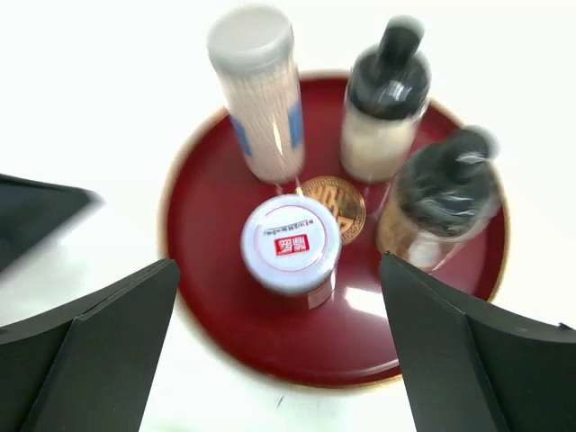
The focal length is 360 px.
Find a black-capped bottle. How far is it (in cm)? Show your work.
Location: (389, 83)
Edge pixels: (345, 94), (426, 104)
Size in the image = sqrt((426 - 345)**2 + (104 - 94)**2) = 82 px
True size ~ 5.8 cm
Distance from the camera = focal length * true size / size in the image = 360 * 5.8 / 82 = 25.5 cm
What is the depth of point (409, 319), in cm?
11.2
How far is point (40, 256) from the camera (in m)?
0.332
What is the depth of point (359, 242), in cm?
31.1
